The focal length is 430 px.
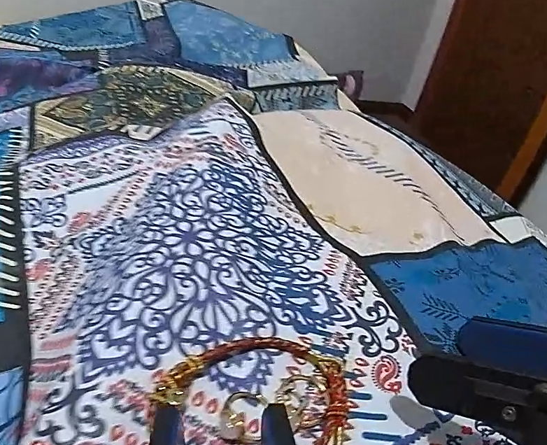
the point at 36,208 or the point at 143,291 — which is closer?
the point at 143,291

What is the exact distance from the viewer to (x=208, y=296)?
160 mm

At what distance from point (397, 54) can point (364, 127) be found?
1.871 m

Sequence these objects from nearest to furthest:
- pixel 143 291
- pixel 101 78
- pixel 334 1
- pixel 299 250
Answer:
pixel 143 291, pixel 299 250, pixel 101 78, pixel 334 1

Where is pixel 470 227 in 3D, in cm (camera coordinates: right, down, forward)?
(14.4, -0.2, 29.2)

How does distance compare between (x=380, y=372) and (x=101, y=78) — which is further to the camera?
(x=101, y=78)

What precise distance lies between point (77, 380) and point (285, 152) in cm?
21.3

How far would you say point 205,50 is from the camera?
2.110ft

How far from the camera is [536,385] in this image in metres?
0.095

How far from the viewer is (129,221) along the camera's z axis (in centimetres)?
20.6

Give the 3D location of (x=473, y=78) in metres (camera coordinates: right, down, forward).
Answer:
(0.941, -0.714, 1.806)

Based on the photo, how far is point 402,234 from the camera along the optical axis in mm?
246

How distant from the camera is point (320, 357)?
0.152m

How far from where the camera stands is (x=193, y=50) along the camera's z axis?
0.635 meters

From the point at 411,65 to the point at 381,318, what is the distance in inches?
88.31

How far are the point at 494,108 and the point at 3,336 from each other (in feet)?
6.563

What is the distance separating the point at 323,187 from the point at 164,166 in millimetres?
101

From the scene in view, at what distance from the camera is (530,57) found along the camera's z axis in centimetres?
150.7

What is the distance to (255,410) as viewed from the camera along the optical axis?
0.131 meters

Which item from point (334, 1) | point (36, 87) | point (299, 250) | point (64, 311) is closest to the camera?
point (64, 311)

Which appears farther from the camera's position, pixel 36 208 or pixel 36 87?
pixel 36 87

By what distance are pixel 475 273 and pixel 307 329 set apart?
0.122m

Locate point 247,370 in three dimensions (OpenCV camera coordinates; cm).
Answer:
(-0.8, 5.1, 14.2)
